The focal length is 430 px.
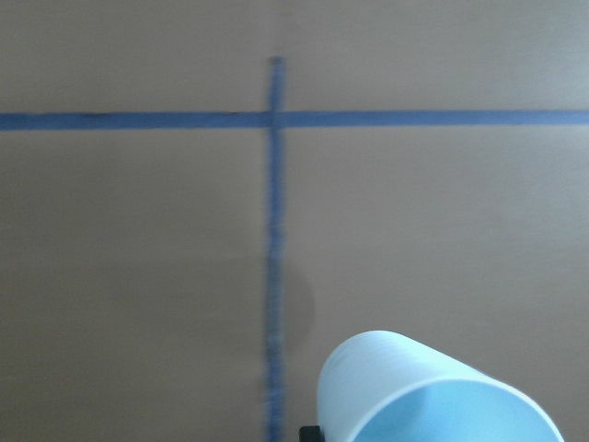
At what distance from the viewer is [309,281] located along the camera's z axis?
0.270m

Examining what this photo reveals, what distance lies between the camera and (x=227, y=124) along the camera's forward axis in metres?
0.264

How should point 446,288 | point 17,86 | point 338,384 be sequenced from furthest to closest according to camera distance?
point 446,288, point 17,86, point 338,384

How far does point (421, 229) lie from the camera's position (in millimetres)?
284

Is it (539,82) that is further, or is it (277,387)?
(539,82)

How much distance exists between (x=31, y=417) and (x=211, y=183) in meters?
0.167

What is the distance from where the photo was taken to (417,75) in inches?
11.18

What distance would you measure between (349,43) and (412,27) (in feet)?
0.151

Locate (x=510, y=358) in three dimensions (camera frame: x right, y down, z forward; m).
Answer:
(0.149, 0.093, 0.295)

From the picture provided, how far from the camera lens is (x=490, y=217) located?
293 millimetres

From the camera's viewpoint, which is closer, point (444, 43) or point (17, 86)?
point (17, 86)

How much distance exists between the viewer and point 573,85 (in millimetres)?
304

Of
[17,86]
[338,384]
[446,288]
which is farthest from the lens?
[446,288]

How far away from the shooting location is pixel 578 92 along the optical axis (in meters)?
0.305

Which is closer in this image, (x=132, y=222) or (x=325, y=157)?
(x=132, y=222)

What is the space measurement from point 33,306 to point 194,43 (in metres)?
0.179

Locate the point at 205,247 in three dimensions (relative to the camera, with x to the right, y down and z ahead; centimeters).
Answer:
(-5.4, 1.4, 25.9)

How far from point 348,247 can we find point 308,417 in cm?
11.0

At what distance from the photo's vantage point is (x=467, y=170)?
0.290 m

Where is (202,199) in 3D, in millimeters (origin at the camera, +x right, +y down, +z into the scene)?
(-56, -15, 259)

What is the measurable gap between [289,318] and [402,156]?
128 millimetres

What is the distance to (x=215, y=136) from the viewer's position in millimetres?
261

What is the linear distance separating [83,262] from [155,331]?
0.057m
